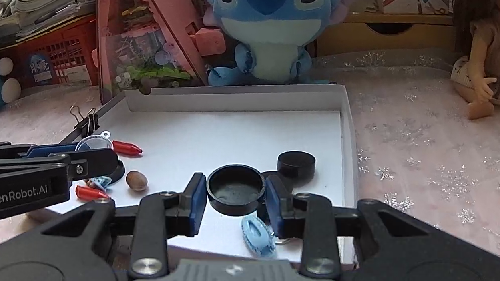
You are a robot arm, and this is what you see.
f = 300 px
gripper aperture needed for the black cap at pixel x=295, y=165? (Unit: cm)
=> I'd put it at 3.2 cm.
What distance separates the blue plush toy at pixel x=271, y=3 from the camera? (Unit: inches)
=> The camera is 12.3 in from the blue plush toy at pixel x=271, y=3.
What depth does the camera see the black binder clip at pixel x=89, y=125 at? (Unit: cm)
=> Approximately 33.2 cm.
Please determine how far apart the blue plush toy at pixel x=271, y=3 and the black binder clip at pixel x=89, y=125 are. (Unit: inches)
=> Looks like 10.1 in.
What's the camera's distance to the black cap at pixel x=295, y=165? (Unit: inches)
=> The black cap at pixel x=295, y=165 sits about 9.4 in away.
